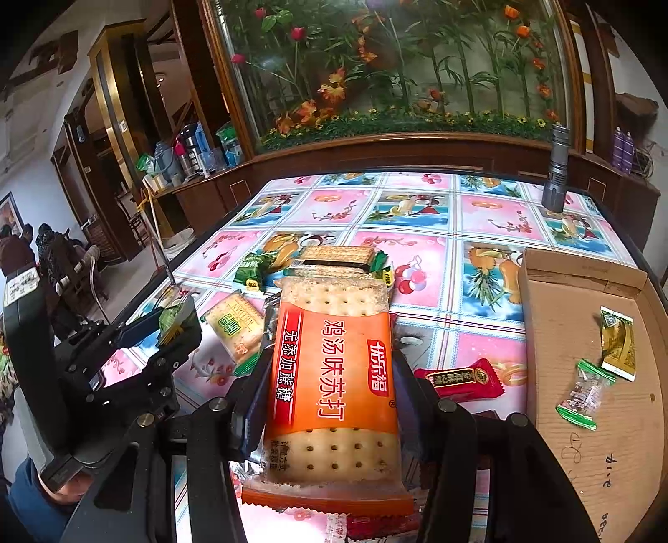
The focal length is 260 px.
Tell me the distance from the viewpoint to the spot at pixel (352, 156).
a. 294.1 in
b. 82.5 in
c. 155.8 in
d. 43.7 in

d. 43.7 in

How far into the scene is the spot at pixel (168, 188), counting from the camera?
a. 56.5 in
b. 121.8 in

a. 56.5 in

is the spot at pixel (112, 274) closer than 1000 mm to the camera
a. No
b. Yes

a. No

